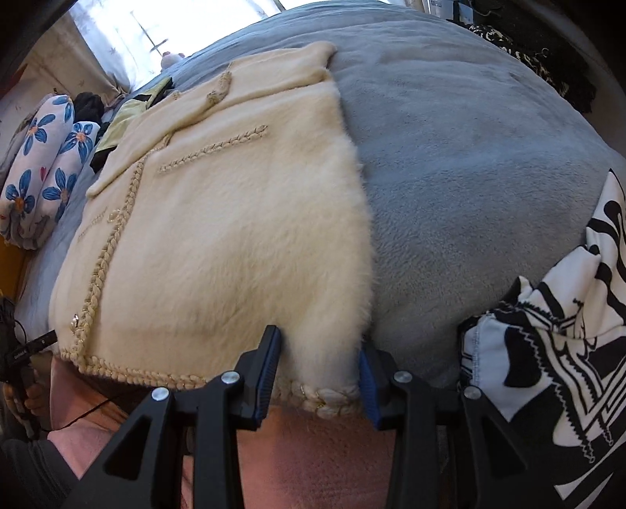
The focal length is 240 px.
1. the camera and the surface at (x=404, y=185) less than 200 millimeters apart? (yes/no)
yes
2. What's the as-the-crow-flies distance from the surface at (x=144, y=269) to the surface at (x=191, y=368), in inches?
3.4 inches
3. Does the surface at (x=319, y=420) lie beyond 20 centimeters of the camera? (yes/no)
no
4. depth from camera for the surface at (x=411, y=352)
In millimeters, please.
97 millimeters
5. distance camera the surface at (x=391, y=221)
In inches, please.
4.8 inches
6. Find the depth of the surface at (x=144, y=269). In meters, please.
0.148 meters
